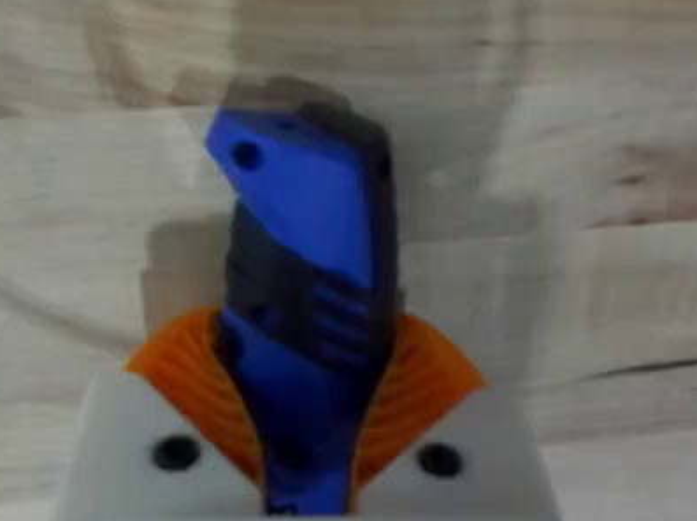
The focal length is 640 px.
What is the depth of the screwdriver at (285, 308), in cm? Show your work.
Actual size ≈ 5.0 cm
Endpoints: (221, 313), (396, 302)
Size in pixels = √((396 − 221)² + (313 − 302)²) = 175 px
Distance = focal length × actual size / size in pixels = 640 × 5.0 / 175 = 18.3 cm
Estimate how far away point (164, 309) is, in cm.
19.5
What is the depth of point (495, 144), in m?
0.180
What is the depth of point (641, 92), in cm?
17.7
